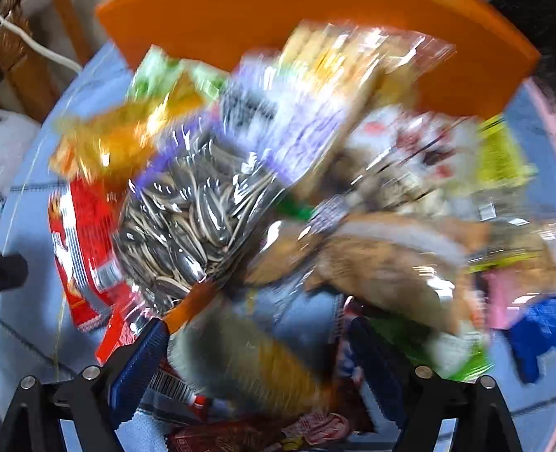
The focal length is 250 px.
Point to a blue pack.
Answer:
(543,329)

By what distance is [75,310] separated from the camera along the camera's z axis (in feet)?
0.376

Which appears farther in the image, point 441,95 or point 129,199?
point 441,95

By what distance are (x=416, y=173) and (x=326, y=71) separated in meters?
0.061

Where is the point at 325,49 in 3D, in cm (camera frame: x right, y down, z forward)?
(2.4, -8.3, 9.7)

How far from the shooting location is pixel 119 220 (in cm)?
10.3

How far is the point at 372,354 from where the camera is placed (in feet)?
0.260

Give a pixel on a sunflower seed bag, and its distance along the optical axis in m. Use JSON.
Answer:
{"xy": [193, 226], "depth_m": 0.091}

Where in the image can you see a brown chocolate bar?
(259, 441)

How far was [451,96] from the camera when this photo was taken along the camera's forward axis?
130 mm

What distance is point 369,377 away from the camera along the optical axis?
3.07 inches

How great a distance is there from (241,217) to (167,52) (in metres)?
0.172

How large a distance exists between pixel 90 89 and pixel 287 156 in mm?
318

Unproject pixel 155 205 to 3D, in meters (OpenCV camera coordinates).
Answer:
(-0.050, -0.009, 0.096)

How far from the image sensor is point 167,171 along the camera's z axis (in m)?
0.098

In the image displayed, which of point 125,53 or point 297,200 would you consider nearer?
point 297,200

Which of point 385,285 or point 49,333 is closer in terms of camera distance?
point 385,285

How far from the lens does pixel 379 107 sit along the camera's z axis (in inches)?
4.23

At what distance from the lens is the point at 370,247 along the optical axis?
9.2 centimetres

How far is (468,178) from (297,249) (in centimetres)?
9.4
